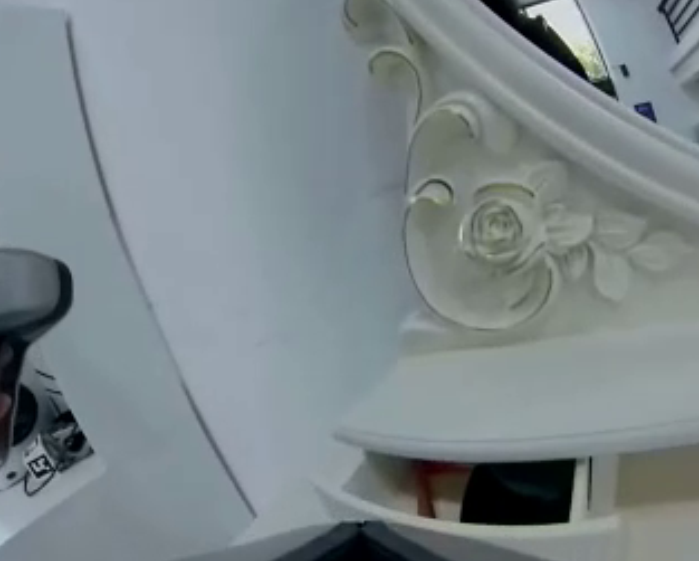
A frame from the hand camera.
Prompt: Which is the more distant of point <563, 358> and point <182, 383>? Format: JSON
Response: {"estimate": "point <182, 383>"}

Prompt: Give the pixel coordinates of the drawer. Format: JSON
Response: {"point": [508, 497]}

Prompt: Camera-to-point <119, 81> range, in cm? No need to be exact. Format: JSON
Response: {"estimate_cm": 58}

